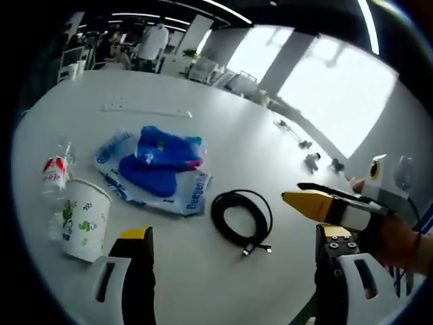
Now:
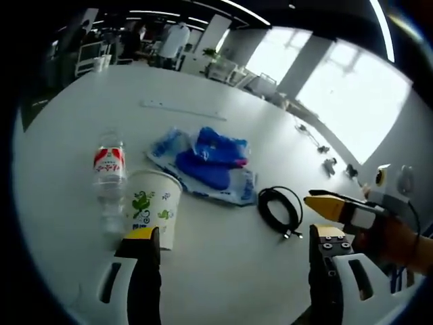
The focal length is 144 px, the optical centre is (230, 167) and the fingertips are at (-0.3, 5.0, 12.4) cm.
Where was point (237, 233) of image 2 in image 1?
[180, 248]
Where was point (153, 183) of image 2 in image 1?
[77, 192]
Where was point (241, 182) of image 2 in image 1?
[190, 187]
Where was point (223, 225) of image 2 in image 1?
[164, 239]
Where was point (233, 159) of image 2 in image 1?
[183, 160]
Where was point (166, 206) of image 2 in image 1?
[87, 217]
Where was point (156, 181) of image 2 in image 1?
[80, 191]
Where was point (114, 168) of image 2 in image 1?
[54, 178]
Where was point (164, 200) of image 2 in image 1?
[85, 211]
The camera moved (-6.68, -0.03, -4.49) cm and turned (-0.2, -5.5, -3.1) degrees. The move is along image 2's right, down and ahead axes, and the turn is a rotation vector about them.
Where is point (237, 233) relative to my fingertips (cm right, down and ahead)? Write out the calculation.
Same point in image 1: (180, 248)
Lens distortion: too large to triangulate
Depth ~ 21.4 cm
Right of the camera ~ 1.0 cm
Down from the camera ~ 10.6 cm
From the fingertips = (right, down, depth) - fingertips = (1.0, 10.6, 21.4) - (-0.3, 5.0, 12.4) = (1.3, 5.6, 9.0) cm
Is that point where the fingertips would close? no
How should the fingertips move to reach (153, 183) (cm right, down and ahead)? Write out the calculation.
Same point in image 1: (77, 192)
Lens distortion: too large to triangulate
Depth ~ 14.0 cm
Right of the camera ~ -8.4 cm
Down from the camera ~ 1.7 cm
From the fingertips = (right, down, depth) - fingertips = (-8.4, 1.7, 14.0) - (-0.3, 5.0, 12.4) = (-8.1, -3.3, 1.6) cm
Is that point where the fingertips would close? no
